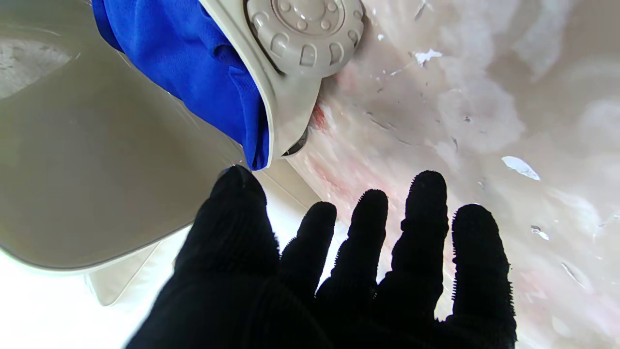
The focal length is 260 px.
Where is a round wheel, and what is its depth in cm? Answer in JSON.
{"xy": [308, 30], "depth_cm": 12.6}
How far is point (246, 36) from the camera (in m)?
0.121
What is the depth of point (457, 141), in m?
0.148
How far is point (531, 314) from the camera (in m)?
0.202
